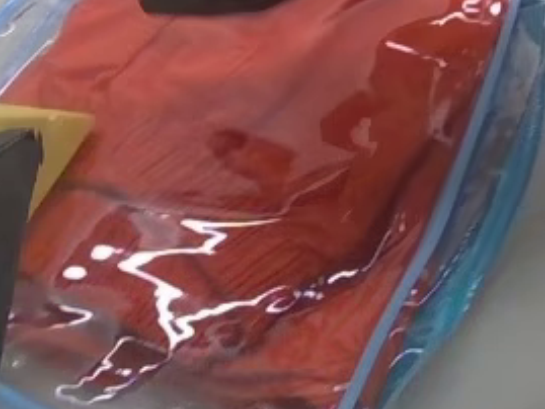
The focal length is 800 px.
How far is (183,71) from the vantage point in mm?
249

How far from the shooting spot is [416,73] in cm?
23.8

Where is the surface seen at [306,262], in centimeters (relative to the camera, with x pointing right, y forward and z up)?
(0.9, 21.6, -1.5)

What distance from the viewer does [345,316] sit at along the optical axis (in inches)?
8.34

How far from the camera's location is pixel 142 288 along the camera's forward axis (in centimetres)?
22.0

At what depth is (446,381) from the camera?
0.215m

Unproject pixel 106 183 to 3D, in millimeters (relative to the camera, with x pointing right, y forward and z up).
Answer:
(-49, 235, 7)

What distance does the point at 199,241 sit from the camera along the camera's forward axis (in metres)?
0.222

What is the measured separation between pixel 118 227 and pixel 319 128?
64mm

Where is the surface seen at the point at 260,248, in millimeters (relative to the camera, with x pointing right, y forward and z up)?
(-3, 218, -11)

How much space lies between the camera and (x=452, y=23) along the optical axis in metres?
0.248

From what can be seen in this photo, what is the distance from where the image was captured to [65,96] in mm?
257

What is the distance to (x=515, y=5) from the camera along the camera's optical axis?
25.8 centimetres
